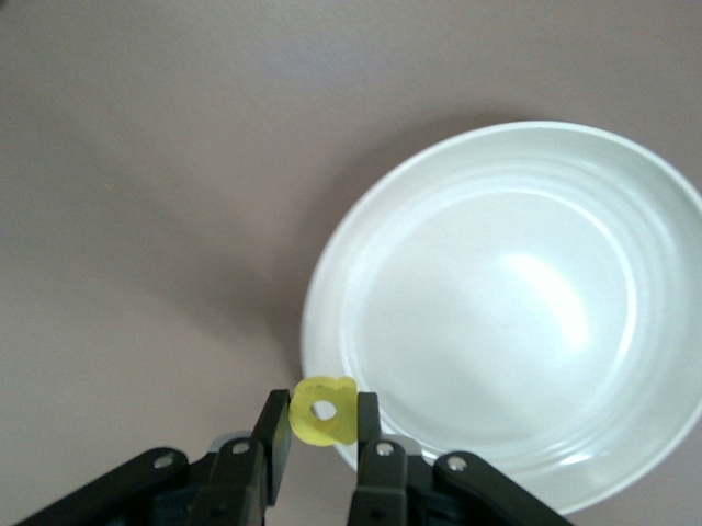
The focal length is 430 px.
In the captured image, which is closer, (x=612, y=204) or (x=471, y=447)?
(x=612, y=204)

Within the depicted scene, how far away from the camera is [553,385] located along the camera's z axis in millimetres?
221

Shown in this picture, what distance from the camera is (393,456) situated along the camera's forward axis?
11.4 centimetres

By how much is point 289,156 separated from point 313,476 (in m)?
0.174

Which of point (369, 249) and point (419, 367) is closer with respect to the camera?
point (369, 249)

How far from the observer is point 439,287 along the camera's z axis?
0.677 feet

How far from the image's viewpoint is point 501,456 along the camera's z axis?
0.228 meters

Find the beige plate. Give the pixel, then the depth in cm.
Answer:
(494, 306), 21.0 cm

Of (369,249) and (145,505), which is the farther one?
(369,249)

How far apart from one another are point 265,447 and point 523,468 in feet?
0.544

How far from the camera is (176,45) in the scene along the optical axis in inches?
7.29

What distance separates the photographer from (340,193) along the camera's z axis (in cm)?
20.1

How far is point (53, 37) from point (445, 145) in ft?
0.578

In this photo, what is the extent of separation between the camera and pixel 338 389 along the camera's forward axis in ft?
0.485

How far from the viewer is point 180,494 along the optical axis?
0.346 feet

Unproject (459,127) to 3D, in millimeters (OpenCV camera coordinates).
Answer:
(49, -63, 196)

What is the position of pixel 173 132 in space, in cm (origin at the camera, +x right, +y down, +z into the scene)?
(-8.2, -6.1, 19.3)
